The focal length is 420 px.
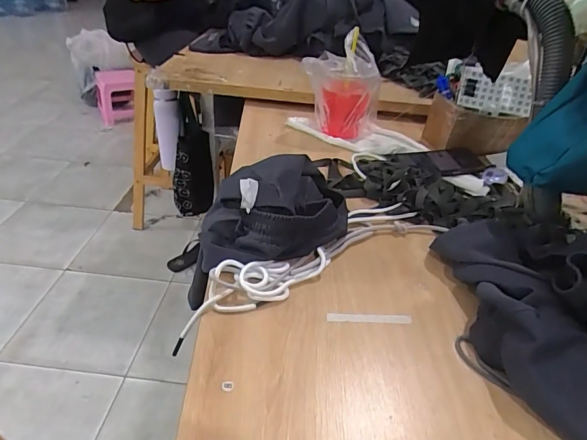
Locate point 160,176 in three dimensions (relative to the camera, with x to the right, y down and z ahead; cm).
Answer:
(-52.7, -17.4, 166.8)

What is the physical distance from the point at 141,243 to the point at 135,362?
58.0 cm

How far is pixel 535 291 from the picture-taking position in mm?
451

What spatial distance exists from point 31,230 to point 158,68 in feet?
3.777

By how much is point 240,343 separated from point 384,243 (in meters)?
0.267

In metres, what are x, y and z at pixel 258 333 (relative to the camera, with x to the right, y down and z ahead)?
(-0.039, 0.123, 0.457)

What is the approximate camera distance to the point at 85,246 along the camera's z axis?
169.4cm

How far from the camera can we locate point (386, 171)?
2.367 ft

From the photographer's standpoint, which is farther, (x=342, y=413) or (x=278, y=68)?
(x=278, y=68)

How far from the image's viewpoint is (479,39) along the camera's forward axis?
27.57 inches

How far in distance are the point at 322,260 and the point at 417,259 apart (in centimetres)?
13.8

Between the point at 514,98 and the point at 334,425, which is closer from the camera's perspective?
the point at 334,425

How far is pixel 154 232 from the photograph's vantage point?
5.976ft

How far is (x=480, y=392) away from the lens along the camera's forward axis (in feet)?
1.364

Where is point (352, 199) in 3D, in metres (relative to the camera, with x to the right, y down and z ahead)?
(0.098, -0.033, 0.699)

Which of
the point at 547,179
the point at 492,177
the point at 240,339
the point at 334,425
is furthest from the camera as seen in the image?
the point at 492,177

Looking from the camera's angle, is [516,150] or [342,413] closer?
[342,413]

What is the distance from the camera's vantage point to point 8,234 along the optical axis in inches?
70.04

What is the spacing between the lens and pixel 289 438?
1.212ft

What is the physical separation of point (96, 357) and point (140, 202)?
772 millimetres

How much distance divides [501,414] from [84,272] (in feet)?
5.141

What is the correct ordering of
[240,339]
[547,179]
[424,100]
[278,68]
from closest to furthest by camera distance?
1. [240,339]
2. [547,179]
3. [424,100]
4. [278,68]

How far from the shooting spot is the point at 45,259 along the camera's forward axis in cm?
164.7
